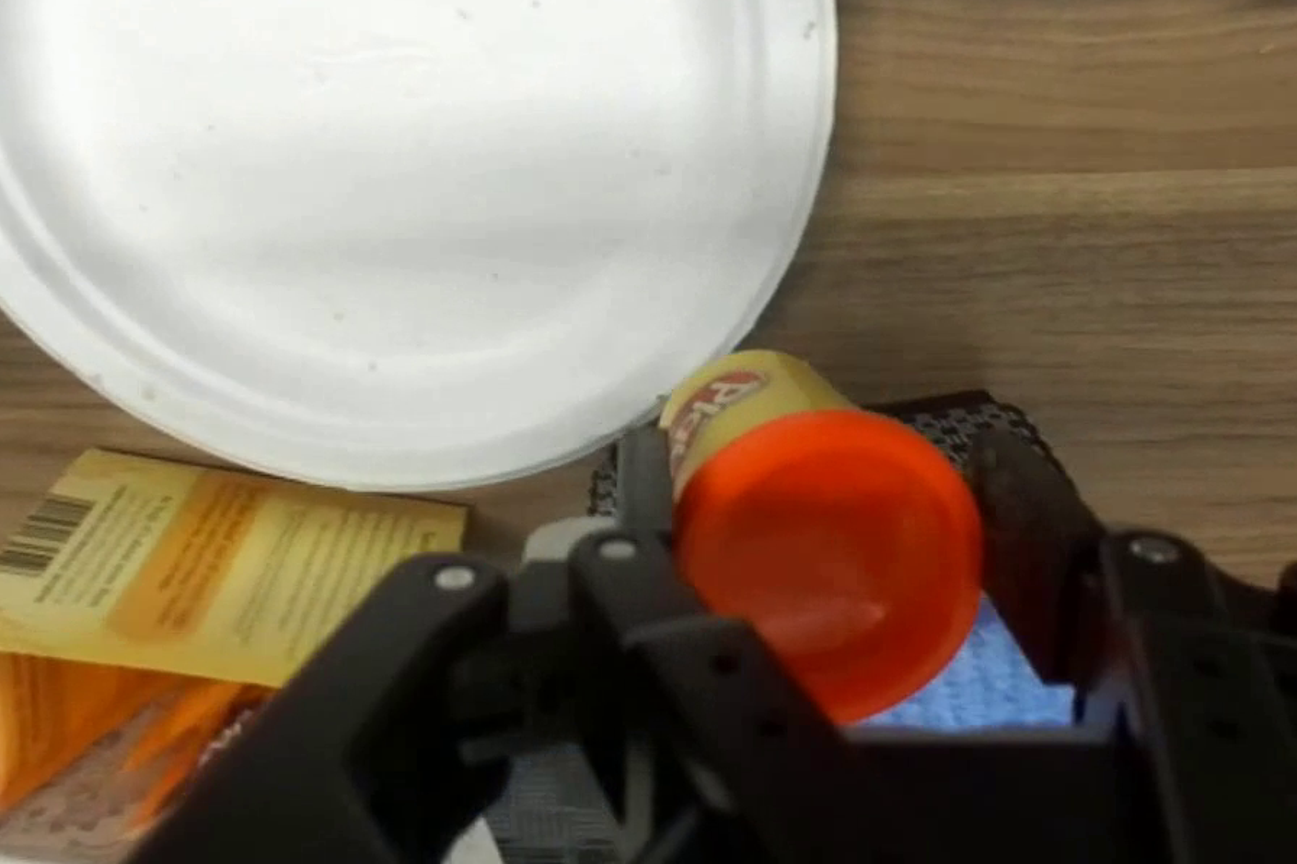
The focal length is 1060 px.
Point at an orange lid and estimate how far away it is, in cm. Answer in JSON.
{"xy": [835, 565], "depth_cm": 16.0}
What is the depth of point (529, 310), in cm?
28.4
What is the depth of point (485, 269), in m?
0.28
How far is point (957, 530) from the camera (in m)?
0.16
